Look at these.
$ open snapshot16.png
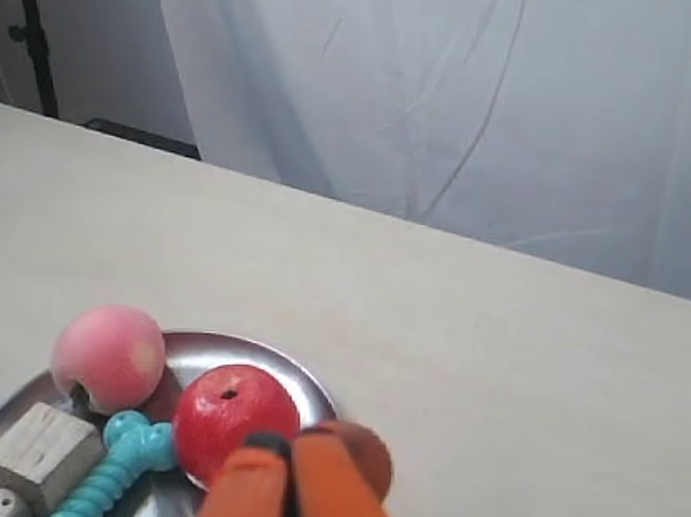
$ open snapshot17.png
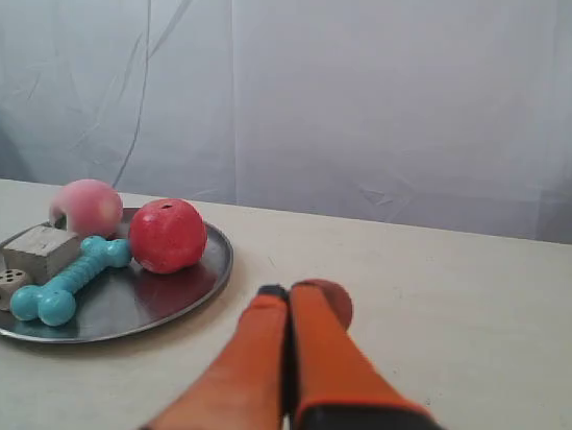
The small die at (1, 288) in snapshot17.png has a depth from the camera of 48 cm.
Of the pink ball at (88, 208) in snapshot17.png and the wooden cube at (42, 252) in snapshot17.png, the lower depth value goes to the wooden cube.
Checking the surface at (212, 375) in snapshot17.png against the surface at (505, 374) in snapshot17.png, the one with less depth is the surface at (212, 375) in snapshot17.png.
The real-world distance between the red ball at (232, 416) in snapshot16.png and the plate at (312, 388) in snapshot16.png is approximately 10 cm.
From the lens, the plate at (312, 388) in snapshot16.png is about 57 cm away.
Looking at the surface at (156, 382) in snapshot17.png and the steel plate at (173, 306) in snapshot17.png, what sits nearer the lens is the surface at (156, 382) in snapshot17.png.
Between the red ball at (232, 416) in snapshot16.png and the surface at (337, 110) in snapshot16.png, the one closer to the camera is the red ball at (232, 416) in snapshot16.png.
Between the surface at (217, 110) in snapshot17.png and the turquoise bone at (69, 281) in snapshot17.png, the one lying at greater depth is the surface at (217, 110) in snapshot17.png.
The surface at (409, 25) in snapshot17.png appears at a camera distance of 68 cm.
